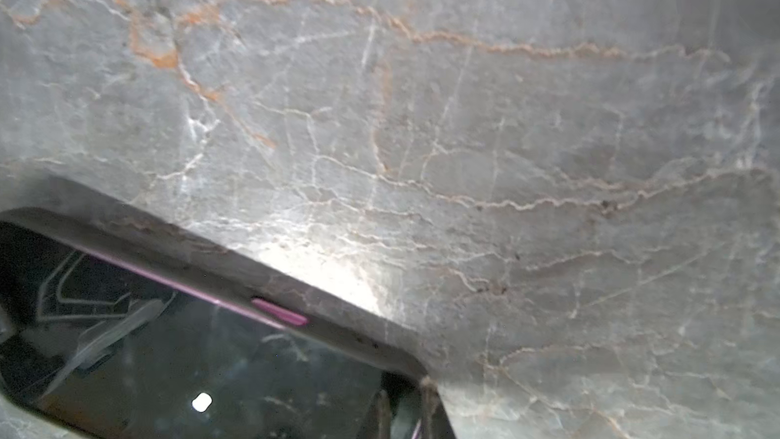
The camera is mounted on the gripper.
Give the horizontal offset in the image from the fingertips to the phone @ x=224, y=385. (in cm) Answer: Left 5.5 centimeters
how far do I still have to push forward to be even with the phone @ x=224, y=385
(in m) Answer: 0.011 meters
